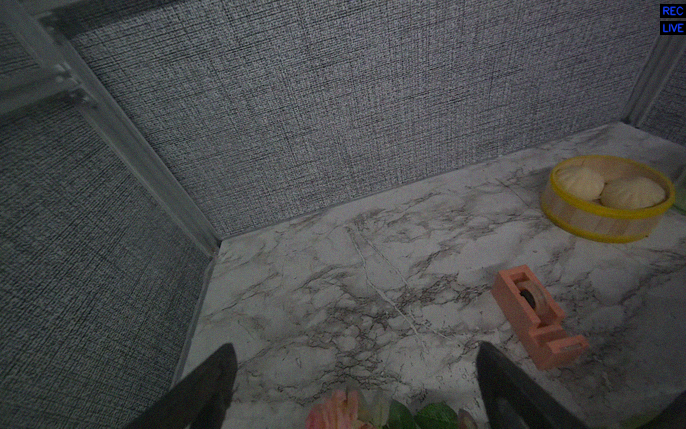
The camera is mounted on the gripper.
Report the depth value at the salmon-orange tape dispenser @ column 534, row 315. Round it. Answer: about 12 in
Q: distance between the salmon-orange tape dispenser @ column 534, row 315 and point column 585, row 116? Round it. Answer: about 25 in
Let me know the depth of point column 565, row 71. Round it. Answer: about 22 in
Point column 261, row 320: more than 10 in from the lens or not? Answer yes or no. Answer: yes
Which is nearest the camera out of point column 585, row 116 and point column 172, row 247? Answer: point column 172, row 247
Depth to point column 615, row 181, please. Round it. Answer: about 16 in
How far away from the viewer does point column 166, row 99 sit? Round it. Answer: about 18 in
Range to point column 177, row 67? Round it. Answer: about 17 in
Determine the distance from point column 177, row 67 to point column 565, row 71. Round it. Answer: about 33 in
